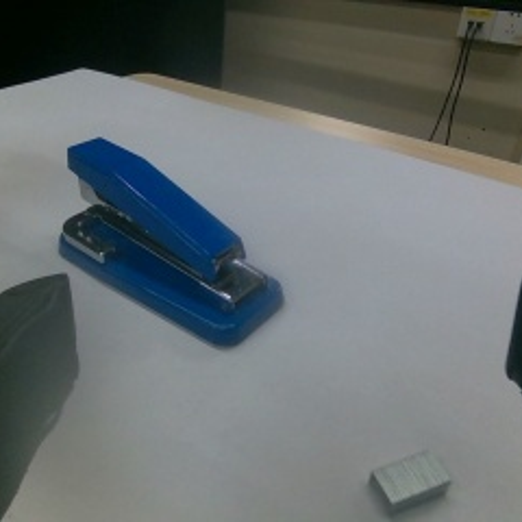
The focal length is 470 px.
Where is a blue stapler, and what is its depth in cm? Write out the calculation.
Pixel: (146, 240)
Endpoints: (131, 294), (192, 198)
Apparent size = √((192 - 131)² + (294 - 198)²) = 114 px
True size ≈ 5.7 cm
Depth = focal length × true size / apparent size = 470 × 5.7 / 114 = 23.5 cm
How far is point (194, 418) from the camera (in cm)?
18.5
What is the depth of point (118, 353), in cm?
21.2
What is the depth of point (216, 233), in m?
0.224
